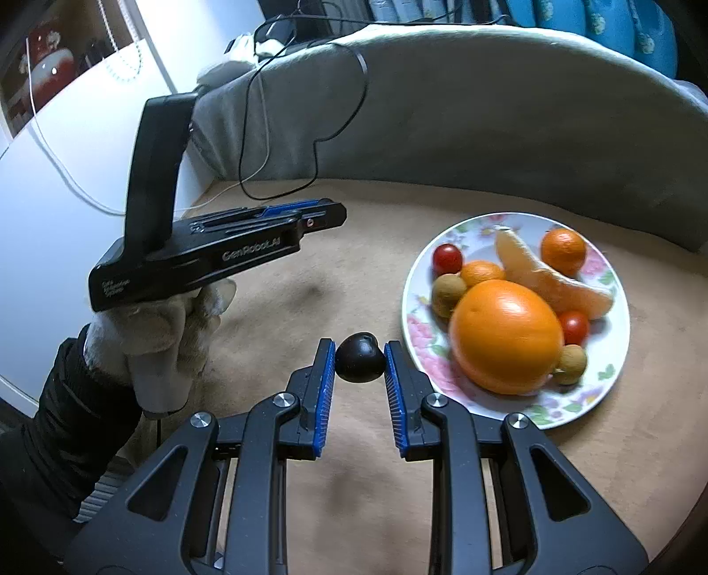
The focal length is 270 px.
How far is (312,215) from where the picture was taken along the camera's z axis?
0.184 m

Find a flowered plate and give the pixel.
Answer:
[615,310]

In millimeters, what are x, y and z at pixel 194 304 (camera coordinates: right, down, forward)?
(-104, 16, 153)

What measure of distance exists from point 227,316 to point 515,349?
270 millimetres

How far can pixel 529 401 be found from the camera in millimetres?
131

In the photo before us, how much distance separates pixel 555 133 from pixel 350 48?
21.9cm

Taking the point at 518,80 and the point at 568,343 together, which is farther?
the point at 518,80

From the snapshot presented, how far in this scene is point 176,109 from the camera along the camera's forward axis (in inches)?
3.52

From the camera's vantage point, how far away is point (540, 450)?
49 mm

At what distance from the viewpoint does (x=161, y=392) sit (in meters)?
0.144

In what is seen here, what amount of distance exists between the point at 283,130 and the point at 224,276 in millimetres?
307

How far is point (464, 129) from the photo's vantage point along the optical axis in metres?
0.232

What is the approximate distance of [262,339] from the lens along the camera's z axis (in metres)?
0.242

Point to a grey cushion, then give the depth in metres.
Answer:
(465, 124), 0.227 metres

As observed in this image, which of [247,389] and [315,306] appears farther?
[315,306]

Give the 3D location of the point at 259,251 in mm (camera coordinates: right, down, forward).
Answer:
(-48, -14, 129)

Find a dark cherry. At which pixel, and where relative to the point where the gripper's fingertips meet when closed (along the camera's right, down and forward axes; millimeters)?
(359, 357), offset (0, -4, -18)

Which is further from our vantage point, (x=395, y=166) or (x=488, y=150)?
(x=395, y=166)

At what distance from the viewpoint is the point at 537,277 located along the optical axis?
0.550ft

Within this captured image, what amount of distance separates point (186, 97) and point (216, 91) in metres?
0.342

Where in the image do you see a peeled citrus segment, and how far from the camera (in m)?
(553, 279), 0.157 m
